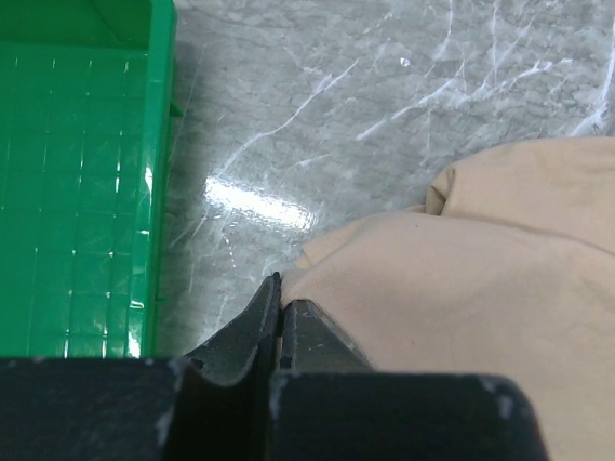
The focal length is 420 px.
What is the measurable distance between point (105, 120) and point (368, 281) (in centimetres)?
21.1

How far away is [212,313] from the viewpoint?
285mm

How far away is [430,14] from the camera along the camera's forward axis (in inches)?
12.11

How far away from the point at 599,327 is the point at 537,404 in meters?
0.057

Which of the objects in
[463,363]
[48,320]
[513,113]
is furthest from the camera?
[513,113]

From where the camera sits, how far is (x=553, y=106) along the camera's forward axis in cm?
30.5

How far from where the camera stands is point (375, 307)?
0.230 m

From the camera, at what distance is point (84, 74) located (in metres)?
0.292

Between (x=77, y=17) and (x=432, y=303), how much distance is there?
27.4 cm

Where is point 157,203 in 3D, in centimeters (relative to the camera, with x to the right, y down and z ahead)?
(-8.3, -1.5, 23.2)

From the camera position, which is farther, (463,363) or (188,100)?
(188,100)

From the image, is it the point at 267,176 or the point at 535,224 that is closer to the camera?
the point at 535,224

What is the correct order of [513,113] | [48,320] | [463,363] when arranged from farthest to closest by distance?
[513,113] > [48,320] > [463,363]

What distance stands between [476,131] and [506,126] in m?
0.023

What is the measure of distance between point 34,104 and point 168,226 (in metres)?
0.127

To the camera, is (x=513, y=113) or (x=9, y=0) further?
(x=513, y=113)

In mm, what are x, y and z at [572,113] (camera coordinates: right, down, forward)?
(191, -85, 305)

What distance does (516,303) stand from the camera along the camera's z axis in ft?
0.779

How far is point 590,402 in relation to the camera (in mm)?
248

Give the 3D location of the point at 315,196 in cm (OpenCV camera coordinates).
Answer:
(0.5, -2.3, 29.4)

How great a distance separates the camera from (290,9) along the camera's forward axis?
0.999 feet

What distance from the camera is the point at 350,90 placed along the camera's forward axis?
30.1 cm

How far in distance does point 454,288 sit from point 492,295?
0.077 ft
